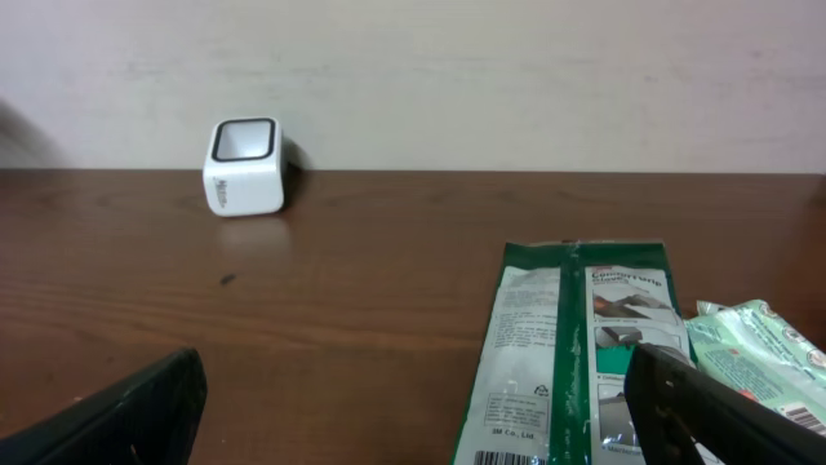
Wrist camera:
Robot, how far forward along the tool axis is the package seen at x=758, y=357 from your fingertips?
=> 5.9 inches
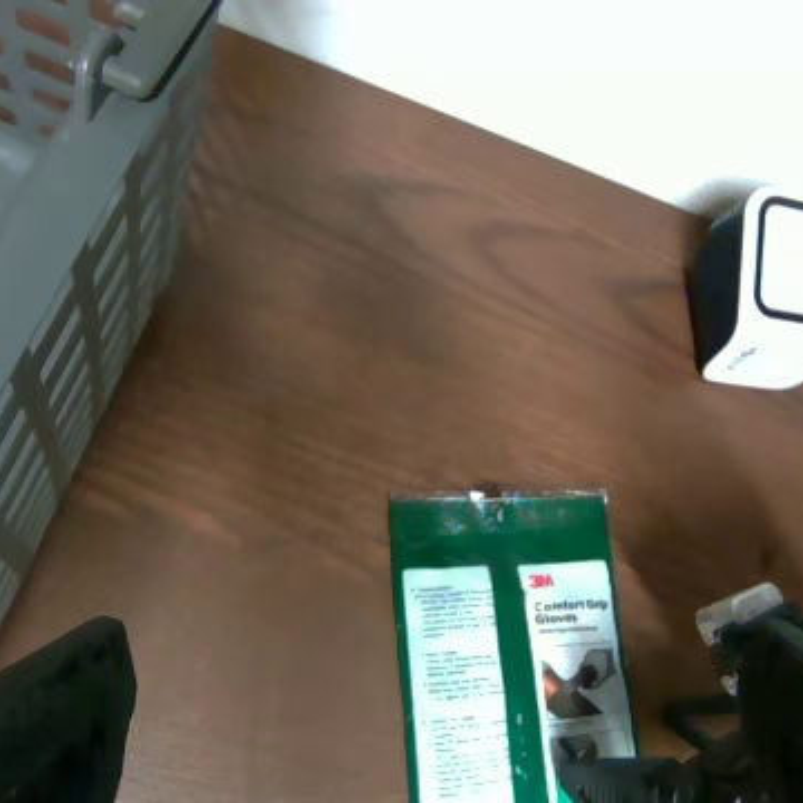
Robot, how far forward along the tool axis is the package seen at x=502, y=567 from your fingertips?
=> 10.9 inches
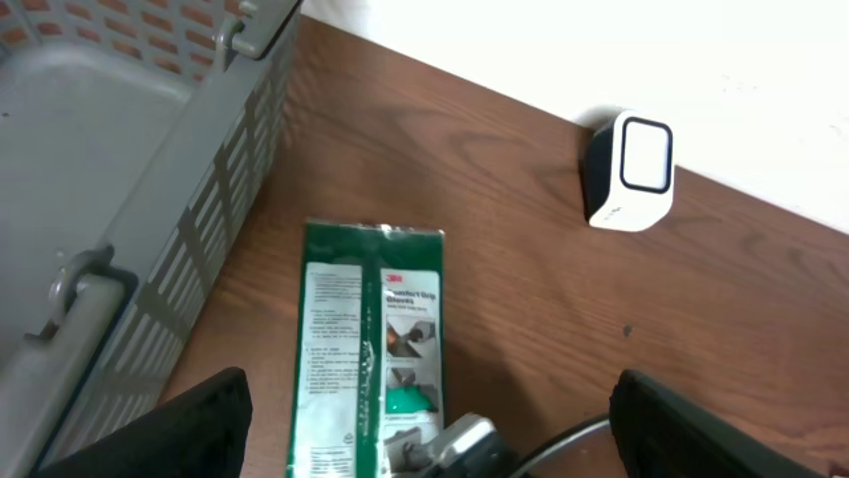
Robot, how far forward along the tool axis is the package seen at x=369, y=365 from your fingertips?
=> 9.3 inches
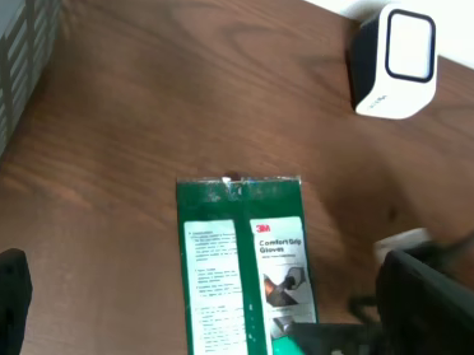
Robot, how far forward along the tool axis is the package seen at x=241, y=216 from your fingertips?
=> 11.1 inches
